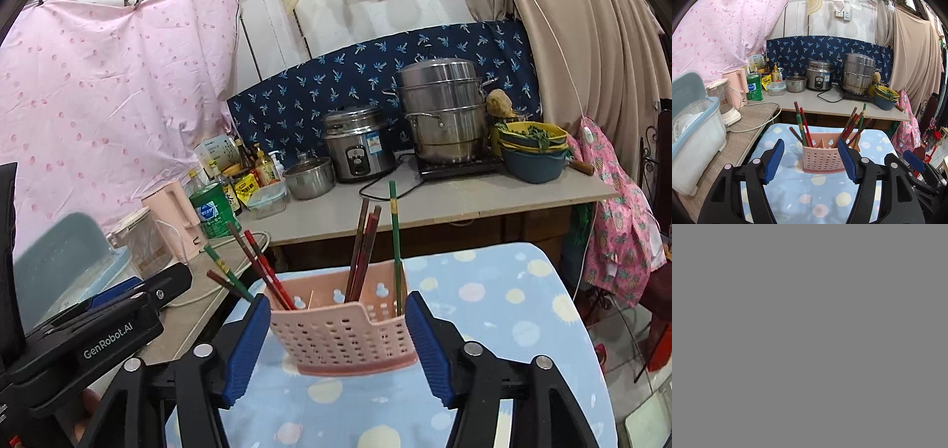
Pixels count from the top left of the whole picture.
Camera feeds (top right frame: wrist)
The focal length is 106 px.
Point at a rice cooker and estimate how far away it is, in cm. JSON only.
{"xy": [820, 76], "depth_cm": 82.8}
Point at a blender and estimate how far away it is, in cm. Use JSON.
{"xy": [723, 103], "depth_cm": 46.8}
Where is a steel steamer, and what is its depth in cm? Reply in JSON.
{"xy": [858, 74], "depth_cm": 69.5}
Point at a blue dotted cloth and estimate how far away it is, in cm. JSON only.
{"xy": [810, 198], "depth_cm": 25.1}
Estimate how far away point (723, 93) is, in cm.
40.6
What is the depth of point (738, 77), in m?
0.495
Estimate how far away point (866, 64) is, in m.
0.647
